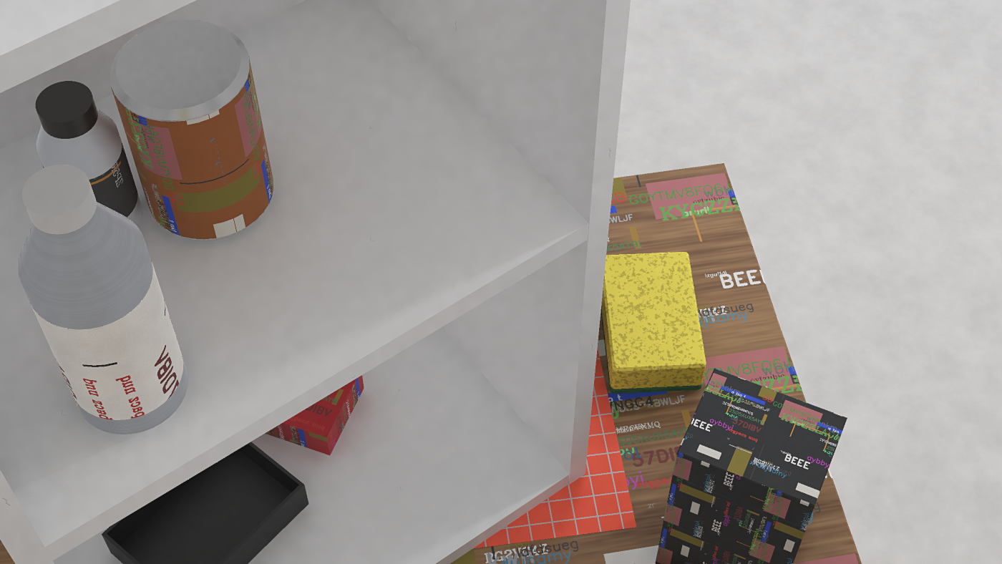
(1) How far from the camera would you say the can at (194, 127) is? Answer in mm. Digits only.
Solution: 767
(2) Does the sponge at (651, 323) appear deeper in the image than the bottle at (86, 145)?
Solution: Yes
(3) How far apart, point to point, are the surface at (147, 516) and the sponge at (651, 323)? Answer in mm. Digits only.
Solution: 411
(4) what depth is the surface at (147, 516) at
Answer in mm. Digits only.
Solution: 1075
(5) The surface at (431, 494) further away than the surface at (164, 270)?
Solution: Yes
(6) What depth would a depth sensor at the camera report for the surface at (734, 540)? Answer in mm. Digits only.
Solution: 998
